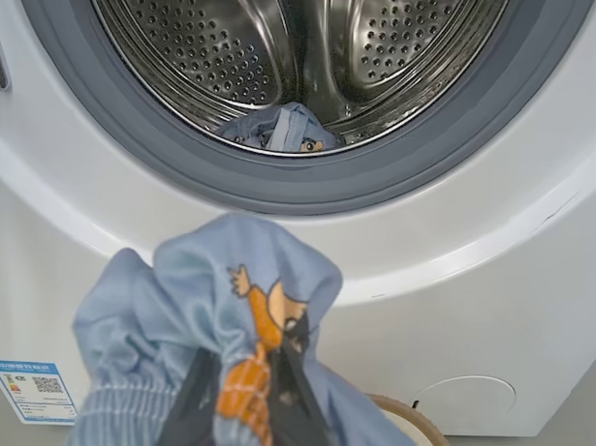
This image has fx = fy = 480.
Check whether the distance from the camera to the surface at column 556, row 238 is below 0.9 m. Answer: Yes
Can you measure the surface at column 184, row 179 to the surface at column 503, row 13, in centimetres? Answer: 22.5 cm
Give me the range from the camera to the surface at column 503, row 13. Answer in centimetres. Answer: 30.8 cm
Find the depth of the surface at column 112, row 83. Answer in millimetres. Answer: 289 mm
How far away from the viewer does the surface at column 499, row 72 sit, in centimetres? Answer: 30.2 cm
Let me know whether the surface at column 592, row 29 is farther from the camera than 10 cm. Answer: Yes
